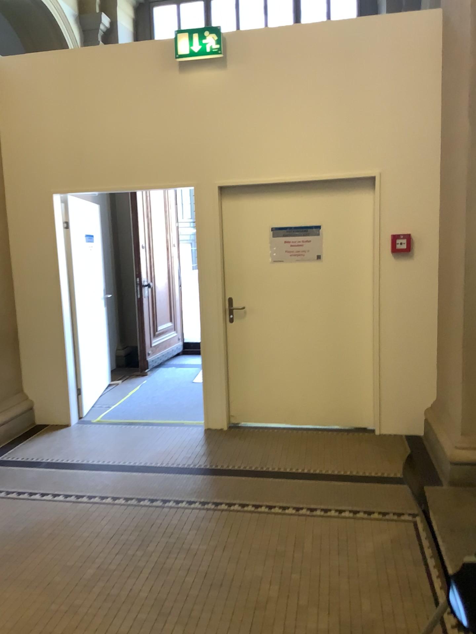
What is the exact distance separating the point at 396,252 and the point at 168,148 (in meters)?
1.95

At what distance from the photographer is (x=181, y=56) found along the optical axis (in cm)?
403

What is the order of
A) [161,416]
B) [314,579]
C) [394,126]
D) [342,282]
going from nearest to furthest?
[314,579]
[394,126]
[342,282]
[161,416]

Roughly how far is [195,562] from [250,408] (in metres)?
1.95

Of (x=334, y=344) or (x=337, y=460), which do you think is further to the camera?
(x=334, y=344)

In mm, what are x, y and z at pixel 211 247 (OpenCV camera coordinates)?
(-210, -499, 4207)

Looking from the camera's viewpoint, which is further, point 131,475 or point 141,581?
point 131,475

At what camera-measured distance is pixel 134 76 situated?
4152mm

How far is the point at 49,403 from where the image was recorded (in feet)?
15.2

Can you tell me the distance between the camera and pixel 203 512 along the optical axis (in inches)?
120

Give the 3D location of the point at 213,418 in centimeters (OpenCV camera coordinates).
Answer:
(-20, 90, 438)

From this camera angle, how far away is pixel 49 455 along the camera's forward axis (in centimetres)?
390

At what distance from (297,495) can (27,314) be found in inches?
111

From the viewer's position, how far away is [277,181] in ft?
13.3

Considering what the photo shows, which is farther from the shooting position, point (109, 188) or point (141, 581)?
point (109, 188)

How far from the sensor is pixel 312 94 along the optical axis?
3.92 m

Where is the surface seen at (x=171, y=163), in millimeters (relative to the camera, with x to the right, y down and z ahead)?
(-523, -1163, 4172)

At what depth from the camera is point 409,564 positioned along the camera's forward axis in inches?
97.7

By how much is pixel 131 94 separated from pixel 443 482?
142 inches

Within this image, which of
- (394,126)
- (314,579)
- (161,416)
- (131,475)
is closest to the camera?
(314,579)

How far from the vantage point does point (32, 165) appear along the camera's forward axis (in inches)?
173

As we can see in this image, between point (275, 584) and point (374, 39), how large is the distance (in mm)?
3584

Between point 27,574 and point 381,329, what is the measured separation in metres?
2.85
